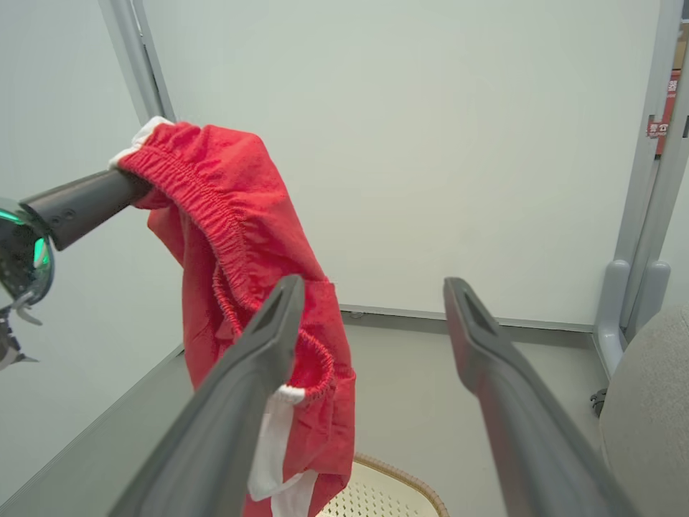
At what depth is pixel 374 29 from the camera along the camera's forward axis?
2.047 ft

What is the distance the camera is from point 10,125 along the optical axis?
54.0 cm

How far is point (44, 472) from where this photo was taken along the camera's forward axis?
0.664 meters

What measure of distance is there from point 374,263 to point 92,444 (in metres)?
0.713

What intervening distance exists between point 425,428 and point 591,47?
0.706 metres

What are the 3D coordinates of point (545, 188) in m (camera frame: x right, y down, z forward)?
(0.375, -0.130, 0.636)

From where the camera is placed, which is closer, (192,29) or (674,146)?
(674,146)

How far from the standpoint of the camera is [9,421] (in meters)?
0.559

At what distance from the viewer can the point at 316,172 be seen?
78.7 centimetres

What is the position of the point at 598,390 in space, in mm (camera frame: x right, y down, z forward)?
(463, 242, 612)

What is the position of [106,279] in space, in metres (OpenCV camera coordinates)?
(-0.459, 0.041, 0.691)

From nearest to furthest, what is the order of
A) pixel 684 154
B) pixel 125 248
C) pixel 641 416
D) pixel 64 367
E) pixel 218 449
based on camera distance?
pixel 218 449
pixel 641 416
pixel 684 154
pixel 64 367
pixel 125 248

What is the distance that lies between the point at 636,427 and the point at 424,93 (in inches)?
23.19

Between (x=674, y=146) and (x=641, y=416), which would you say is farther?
(x=674, y=146)

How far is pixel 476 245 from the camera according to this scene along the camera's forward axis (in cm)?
73.0

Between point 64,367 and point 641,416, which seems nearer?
point 641,416

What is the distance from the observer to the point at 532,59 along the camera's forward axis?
1.839 feet

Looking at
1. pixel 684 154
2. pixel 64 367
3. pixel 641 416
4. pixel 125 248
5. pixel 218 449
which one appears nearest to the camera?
pixel 218 449

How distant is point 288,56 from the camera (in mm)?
697

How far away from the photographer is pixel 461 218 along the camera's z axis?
28.24 inches

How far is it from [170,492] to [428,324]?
91.3 cm

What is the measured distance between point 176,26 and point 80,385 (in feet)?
2.449

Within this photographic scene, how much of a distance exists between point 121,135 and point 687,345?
0.930 metres
